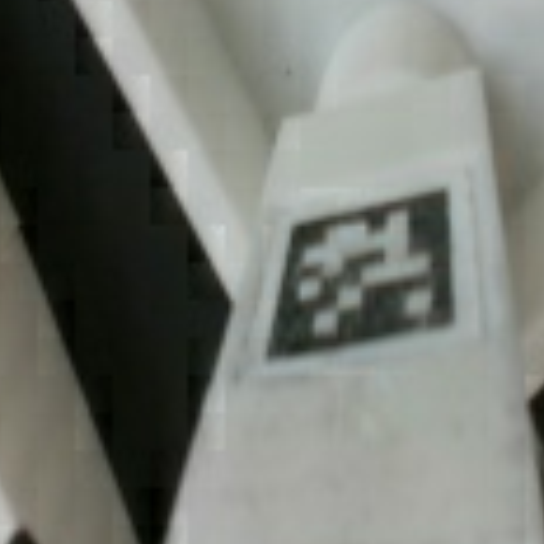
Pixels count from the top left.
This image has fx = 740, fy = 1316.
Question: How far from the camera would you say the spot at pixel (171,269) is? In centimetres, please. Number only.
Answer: 16.2

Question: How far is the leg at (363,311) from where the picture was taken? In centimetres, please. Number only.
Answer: 7.9

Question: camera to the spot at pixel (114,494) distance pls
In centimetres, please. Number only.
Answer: 17.6

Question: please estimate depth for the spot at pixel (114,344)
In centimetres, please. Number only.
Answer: 16.9

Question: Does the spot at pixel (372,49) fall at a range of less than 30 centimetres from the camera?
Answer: Yes

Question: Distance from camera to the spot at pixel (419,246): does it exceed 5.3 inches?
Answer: No

